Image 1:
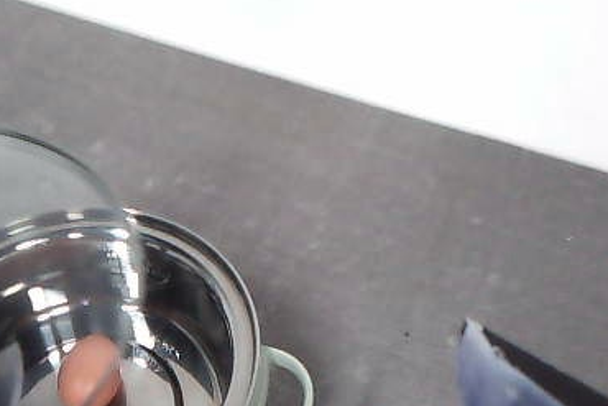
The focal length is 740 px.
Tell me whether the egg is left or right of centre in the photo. left
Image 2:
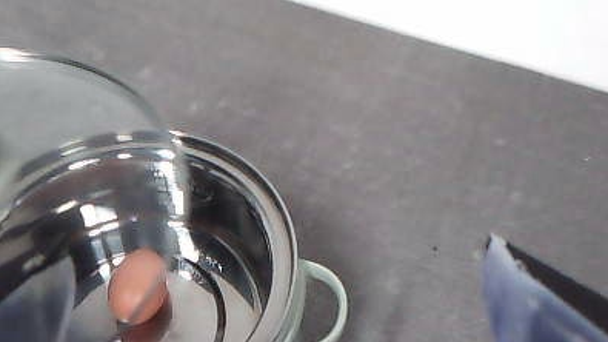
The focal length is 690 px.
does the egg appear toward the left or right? left
